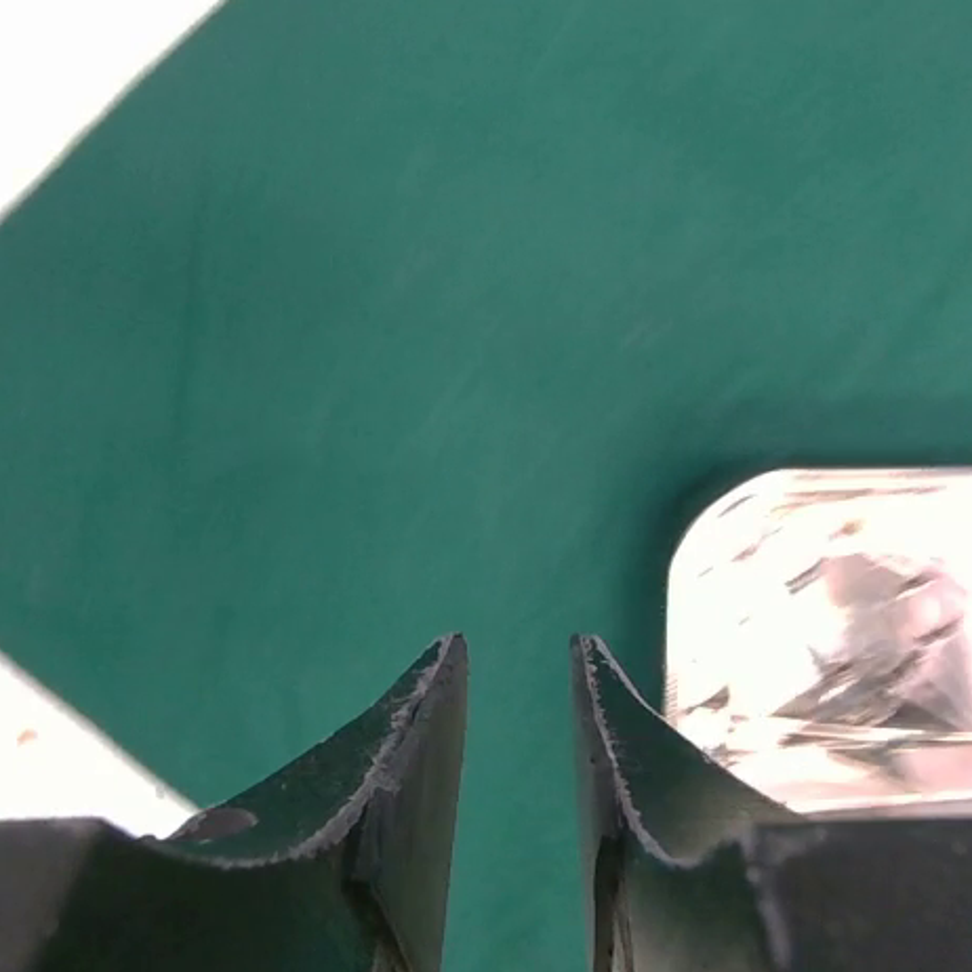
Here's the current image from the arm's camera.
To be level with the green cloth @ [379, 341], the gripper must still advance 136 millimetres.
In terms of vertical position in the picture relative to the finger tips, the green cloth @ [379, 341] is further up.
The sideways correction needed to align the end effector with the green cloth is 50 millimetres to the left.
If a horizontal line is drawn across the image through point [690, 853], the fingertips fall above it.
